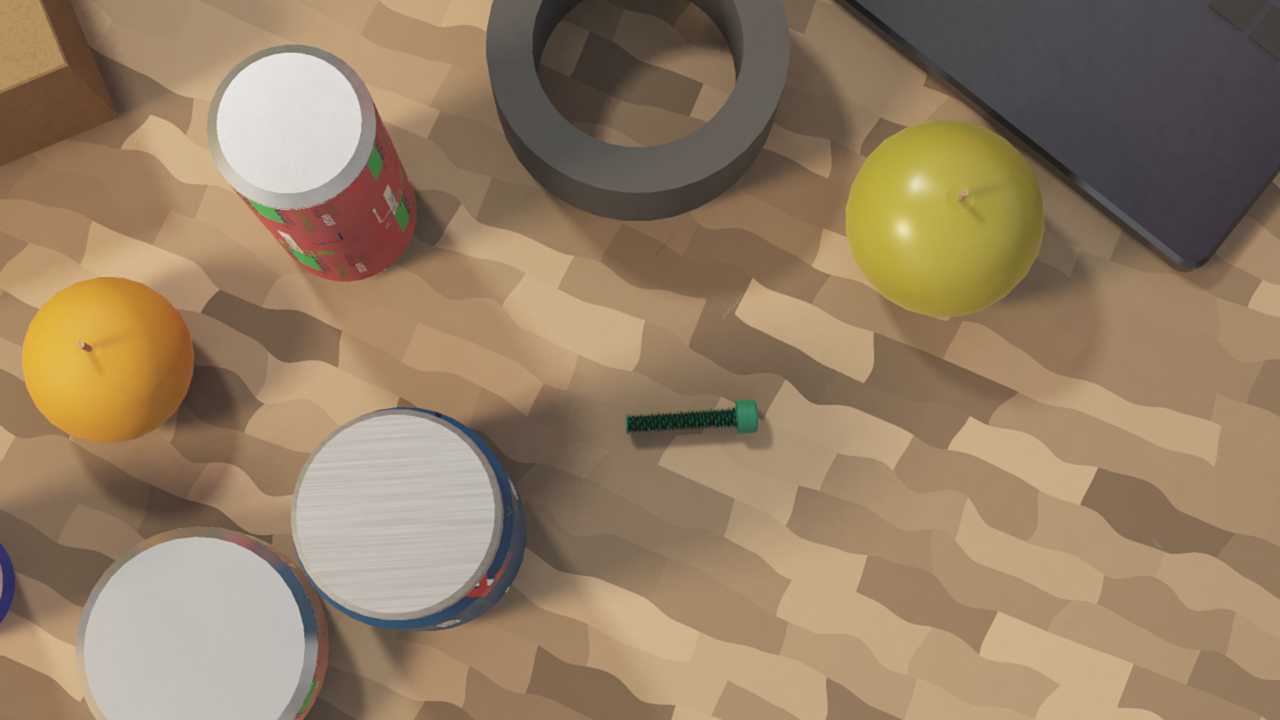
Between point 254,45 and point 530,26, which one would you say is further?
point 254,45

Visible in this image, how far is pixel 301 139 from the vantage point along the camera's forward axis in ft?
2.023

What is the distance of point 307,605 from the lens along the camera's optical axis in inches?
27.44

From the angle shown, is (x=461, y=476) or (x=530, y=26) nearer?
(x=461, y=476)

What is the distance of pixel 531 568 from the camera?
73.2cm

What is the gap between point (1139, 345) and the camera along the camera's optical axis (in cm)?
74.6

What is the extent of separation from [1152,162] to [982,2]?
88 mm

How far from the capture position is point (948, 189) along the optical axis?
68.6 cm

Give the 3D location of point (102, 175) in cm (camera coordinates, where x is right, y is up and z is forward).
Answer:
(-20.4, 7.0, 75.1)

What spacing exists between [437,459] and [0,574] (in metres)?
0.195

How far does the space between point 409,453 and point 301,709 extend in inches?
5.07

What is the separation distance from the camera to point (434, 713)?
72.4 cm

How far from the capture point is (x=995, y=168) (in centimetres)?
69.1

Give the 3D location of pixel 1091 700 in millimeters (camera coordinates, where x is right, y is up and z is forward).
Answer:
(166, -125, 727)

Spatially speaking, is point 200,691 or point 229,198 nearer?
point 200,691

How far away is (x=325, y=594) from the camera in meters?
0.634

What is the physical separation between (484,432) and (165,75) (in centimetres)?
18.4
